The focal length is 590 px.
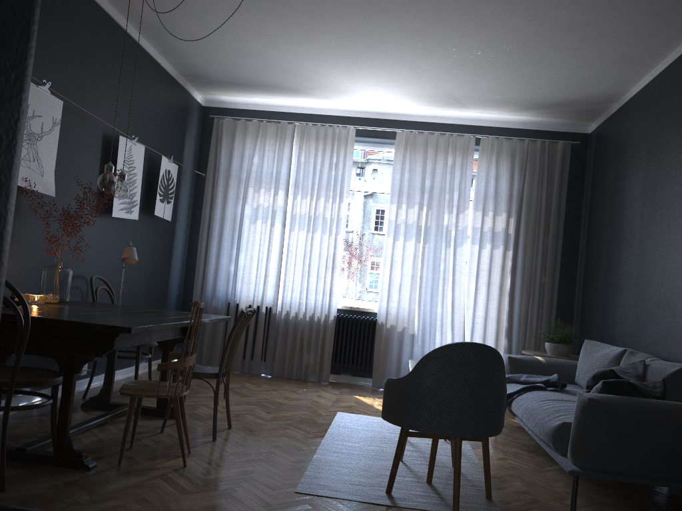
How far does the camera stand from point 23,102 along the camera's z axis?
0.98m

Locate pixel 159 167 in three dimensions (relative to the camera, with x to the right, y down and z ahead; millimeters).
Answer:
(-1776, -956, 5779)

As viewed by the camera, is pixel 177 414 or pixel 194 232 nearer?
pixel 177 414

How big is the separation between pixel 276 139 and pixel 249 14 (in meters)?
2.12

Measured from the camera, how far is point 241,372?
640 centimetres

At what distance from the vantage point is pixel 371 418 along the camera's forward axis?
4.70 metres

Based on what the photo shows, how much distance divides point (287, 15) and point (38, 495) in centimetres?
354

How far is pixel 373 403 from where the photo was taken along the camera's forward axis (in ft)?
17.7

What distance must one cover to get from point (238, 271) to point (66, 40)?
301 cm

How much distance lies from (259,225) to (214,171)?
0.79m

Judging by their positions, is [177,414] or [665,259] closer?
[177,414]

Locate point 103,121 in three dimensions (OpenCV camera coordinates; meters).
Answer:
(-1.79, -1.08, 4.46)

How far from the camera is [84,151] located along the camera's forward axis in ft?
14.6

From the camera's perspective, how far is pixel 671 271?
161 inches

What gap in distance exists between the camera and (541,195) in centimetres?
618

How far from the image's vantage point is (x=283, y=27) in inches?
182

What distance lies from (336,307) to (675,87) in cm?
366

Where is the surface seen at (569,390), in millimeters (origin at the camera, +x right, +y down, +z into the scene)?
(1707, 936, 4405)

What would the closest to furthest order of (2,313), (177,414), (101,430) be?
1. (2,313)
2. (177,414)
3. (101,430)

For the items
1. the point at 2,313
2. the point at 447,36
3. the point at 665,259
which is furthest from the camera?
the point at 447,36

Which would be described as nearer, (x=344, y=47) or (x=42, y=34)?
(x=42, y=34)

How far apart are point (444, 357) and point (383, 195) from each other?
13.6ft

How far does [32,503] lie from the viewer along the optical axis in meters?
2.40
